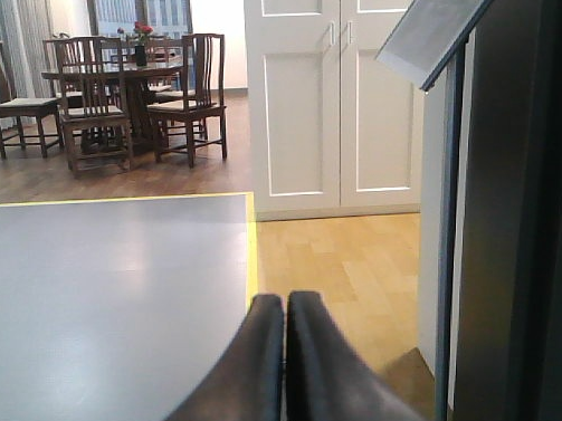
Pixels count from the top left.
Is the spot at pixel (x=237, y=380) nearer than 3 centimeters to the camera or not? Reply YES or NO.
NO
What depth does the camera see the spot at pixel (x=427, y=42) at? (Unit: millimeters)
734 millimeters
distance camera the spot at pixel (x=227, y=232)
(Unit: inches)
113.6 inches
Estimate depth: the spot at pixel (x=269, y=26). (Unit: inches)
107.3 inches
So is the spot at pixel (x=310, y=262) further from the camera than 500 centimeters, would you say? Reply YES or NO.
NO
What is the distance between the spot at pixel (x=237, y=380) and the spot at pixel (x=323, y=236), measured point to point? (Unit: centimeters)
270.7 centimeters
